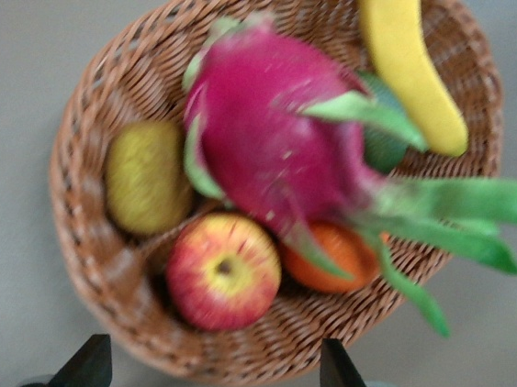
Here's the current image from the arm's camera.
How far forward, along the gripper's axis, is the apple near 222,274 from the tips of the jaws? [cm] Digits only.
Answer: 4.5
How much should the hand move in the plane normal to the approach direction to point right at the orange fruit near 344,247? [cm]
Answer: right: 7.6, then up: 4.3
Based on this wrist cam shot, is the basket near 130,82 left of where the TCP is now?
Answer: Yes
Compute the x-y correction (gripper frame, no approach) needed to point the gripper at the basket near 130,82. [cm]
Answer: left: 5.3, then up: 14.1
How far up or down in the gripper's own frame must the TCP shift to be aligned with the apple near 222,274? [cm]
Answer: up: 2.9
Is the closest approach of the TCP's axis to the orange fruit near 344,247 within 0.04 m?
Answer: No
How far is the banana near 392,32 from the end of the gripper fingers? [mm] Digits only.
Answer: 235
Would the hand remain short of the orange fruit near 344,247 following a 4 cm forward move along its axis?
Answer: Yes
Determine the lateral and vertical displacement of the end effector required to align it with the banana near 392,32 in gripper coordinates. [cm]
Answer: right: 11.4, then up: 18.4
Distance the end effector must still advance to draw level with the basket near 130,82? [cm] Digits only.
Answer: 5.6
